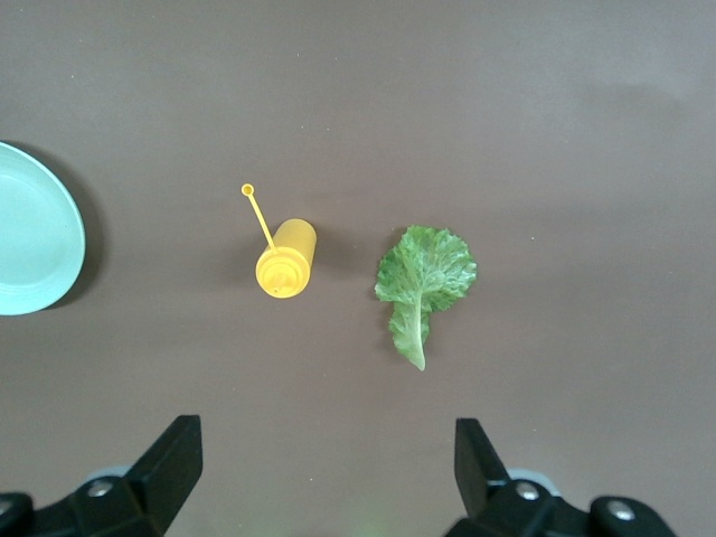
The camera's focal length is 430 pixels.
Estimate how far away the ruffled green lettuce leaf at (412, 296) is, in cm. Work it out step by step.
True span ≈ 14.2 cm
Edges: (392, 333), (450, 231)
Span in pixels = √((450 − 392)² + (333 − 231)²) = 117 px
Depth = focal length × true span ÷ span in pixels = 430 × 14.2 ÷ 117 = 52.2 cm
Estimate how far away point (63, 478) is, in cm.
59.4
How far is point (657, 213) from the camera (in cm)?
52.7
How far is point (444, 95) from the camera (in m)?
0.476
